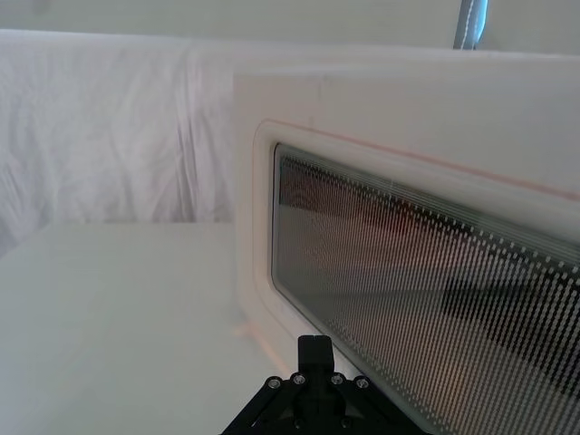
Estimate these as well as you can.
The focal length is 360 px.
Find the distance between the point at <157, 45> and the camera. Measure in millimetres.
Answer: The distance from the camera to the point at <157, 45> is 597 millimetres.
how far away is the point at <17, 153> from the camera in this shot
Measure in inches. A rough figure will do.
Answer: The point at <17, 153> is at a depth of 25 inches.
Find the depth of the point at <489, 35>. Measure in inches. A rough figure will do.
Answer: The camera sees the point at <489, 35> at a depth of 34 inches.
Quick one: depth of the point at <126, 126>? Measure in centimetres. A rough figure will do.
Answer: The distance from the camera to the point at <126, 126> is 63 centimetres.
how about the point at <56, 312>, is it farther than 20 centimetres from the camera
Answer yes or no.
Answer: Yes.
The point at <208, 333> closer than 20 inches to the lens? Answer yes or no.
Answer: Yes.
